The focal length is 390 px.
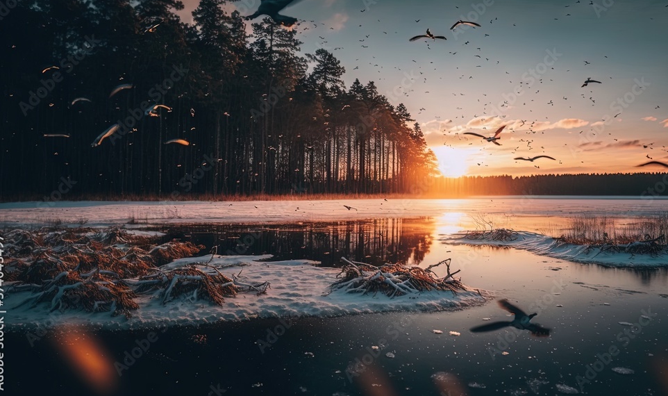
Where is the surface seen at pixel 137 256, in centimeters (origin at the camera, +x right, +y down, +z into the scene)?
(-476, 140, 946)

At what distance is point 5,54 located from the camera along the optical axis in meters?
29.9

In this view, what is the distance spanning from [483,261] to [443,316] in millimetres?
5389

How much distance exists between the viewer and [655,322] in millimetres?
5834

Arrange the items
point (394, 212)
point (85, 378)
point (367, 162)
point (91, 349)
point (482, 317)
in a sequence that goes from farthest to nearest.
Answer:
point (367, 162) > point (394, 212) > point (482, 317) > point (91, 349) > point (85, 378)

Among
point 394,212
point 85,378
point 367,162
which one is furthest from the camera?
point 367,162

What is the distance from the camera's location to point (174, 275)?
22.4 ft

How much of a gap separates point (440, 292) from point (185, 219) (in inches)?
693

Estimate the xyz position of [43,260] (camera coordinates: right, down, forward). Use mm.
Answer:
(-5627, 1201, 7537)

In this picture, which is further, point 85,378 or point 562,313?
point 562,313

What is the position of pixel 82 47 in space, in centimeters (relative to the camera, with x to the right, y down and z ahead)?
(-2049, -1228, 3168)

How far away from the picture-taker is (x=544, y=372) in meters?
4.17

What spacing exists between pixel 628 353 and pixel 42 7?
140 ft

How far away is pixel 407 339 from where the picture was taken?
509 cm

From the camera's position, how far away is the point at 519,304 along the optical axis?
662 centimetres

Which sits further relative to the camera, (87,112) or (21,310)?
(87,112)

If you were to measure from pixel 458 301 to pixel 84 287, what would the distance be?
20.4 feet

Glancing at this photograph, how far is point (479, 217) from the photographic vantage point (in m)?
25.6

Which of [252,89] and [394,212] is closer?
[394,212]

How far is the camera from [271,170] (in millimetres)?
44914

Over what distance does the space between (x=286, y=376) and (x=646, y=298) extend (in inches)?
277

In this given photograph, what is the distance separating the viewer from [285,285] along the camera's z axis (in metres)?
7.82

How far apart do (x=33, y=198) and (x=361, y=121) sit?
37.6 metres
